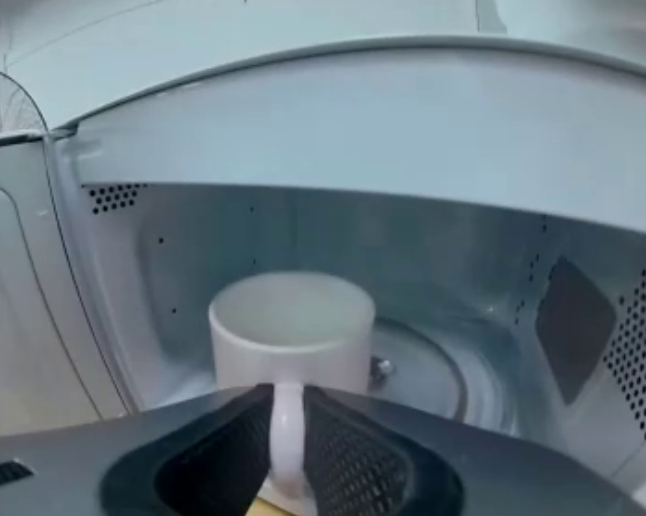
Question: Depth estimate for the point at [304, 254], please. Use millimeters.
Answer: 400 millimeters or so.

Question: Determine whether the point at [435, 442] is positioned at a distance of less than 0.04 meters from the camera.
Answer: no

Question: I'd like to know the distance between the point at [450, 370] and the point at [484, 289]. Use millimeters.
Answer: About 121 millimeters, straight-line.

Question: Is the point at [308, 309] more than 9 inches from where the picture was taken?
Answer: no

